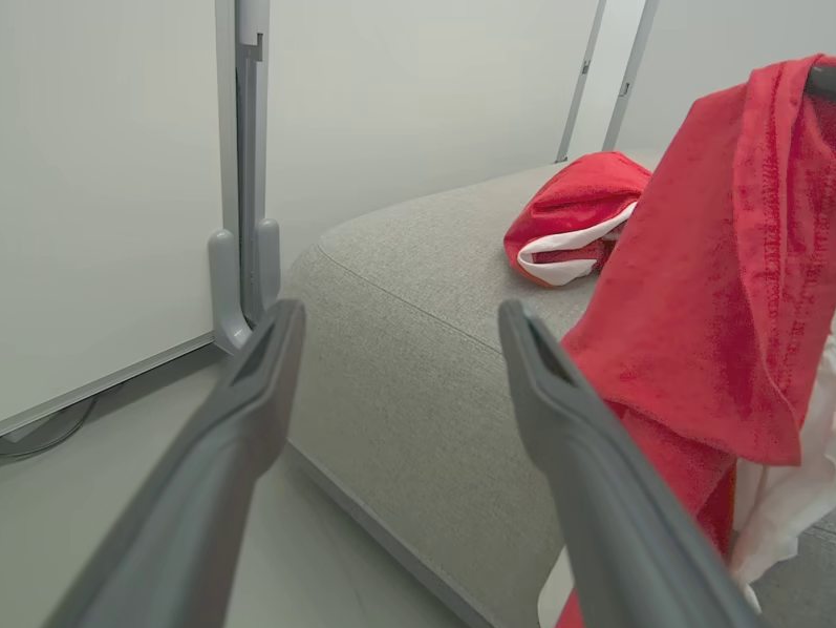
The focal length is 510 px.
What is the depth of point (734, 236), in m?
0.214
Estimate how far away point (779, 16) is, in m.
1.112
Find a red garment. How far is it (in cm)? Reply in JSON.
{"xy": [761, 224], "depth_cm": 19.6}
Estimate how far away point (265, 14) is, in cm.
64.5
